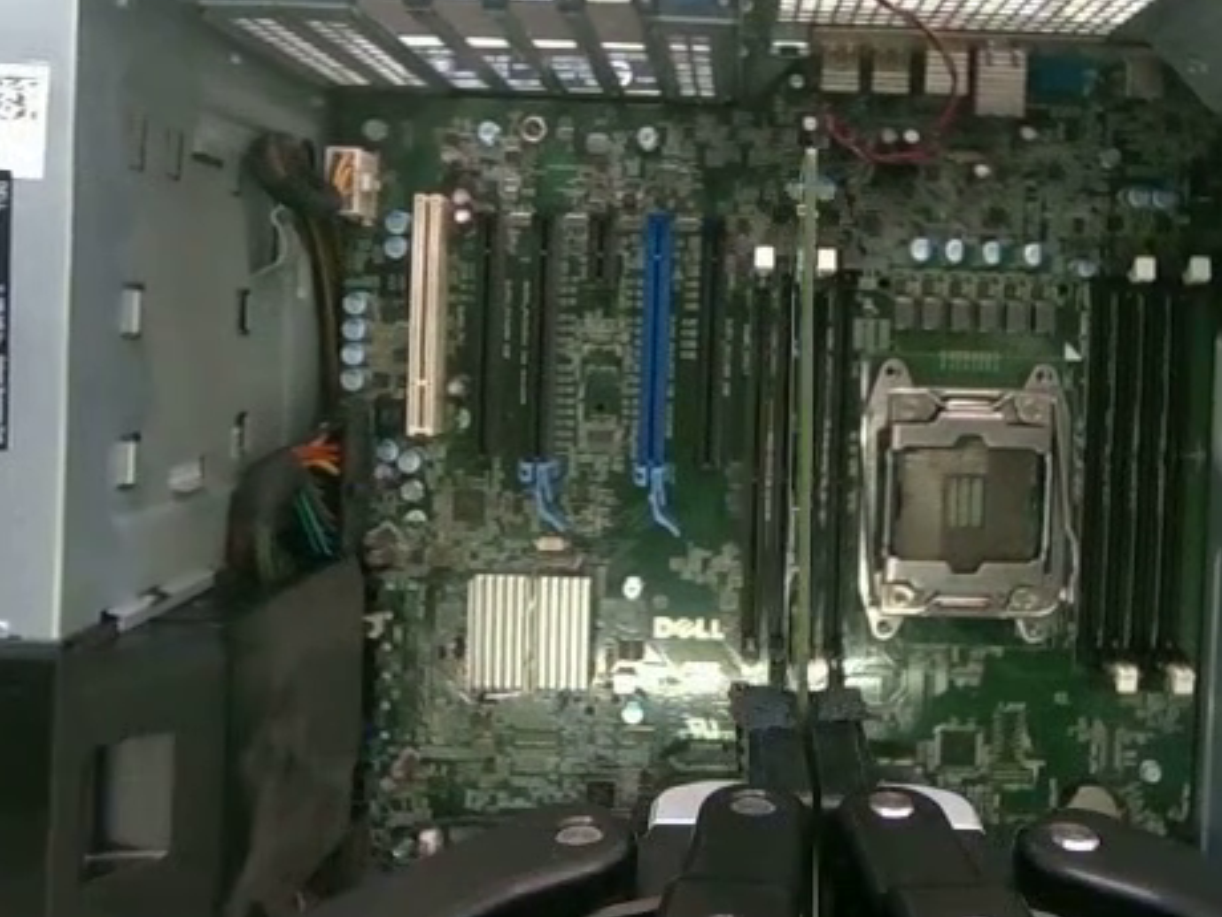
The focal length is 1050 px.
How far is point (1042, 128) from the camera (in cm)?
38.8
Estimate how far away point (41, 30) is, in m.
0.24
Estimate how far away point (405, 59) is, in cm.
33.5
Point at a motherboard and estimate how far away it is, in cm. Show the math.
Pixel: (753, 400)
Edges: (379, 464), (1205, 434)
Size in pixels = √((1205 - 379)² + (464 - 434)²) = 827 px
Physical size ≈ 30.4 cm
Depth = focal length × physical size / size in pixels = 1050 × 30.4 / 827 = 38.6 cm
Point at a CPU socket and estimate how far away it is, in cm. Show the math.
Pixel: (965, 503)
Edges: (964, 616), (968, 388)
Size in pixels = √((968 - 964)² + (616 - 388)²) = 228 px
Physical size ≈ 8.4 cm
Depth = focal length × physical size / size in pixels = 1050 × 8.4 / 228 = 38.7 cm
